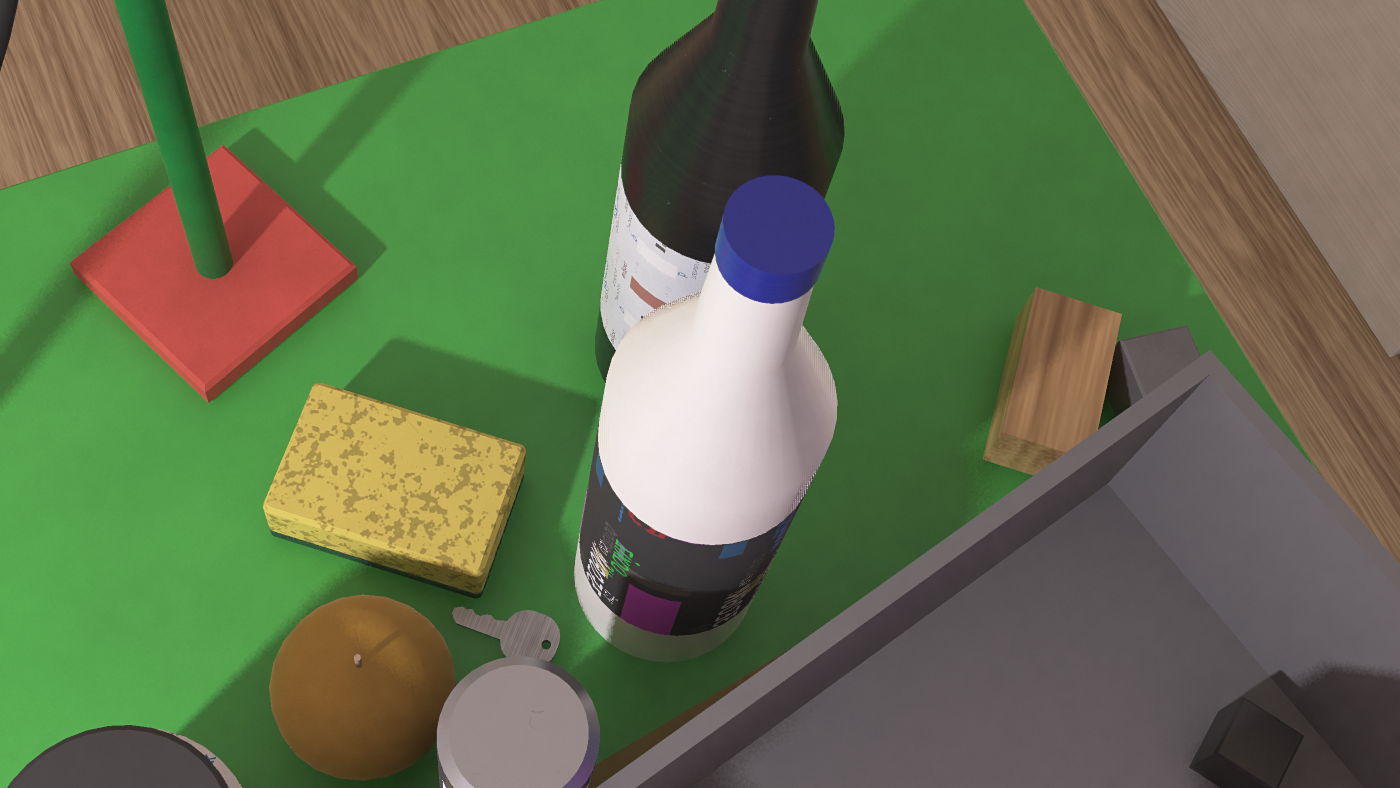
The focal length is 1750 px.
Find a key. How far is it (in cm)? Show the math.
Location: (515, 632)
Opposite edges: (470, 629), (559, 637)
Apparent size = sqrt((559 - 470)^2 + (637 - 629)^2) = 89 px
Physical size ≈ 3.6 cm
Depth = focal length * physical size / apparent size = 1750 * 3.6 / 89 = 70.8 cm
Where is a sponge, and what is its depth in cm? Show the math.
Location: (395, 490)
Opposite edges: (284, 455), (506, 524)
Apparent size = sqrt((506 - 284)^2 + (524 - 455)^2) = 232 px
Physical size ≈ 9.3 cm
Depth = focal length * physical size / apparent size = 1750 * 9.3 / 232 = 70.2 cm
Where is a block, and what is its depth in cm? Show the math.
Location: (1051, 381)
Opposite edges: (1003, 373), (1104, 397)
Apparent size = sqrt((1104 - 1003)^2 + (397 - 373)^2) = 104 px
Physical size ≈ 4.4 cm
Depth = focal length * physical size / apparent size = 1750 * 4.4 / 104 = 74.0 cm
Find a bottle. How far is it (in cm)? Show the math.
Location: (710, 435)
Opposite edges: (610, 366), (817, 467)
Apparent size = sqrt((817 - 610)^2 + (467 - 366)^2) = 230 px
Physical size ≈ 7.3 cm
Depth = focal length * physical size / apparent size = 1750 * 7.3 / 230 = 55.5 cm
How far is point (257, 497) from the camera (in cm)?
72.9
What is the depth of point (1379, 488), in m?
1.668
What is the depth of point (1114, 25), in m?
1.853
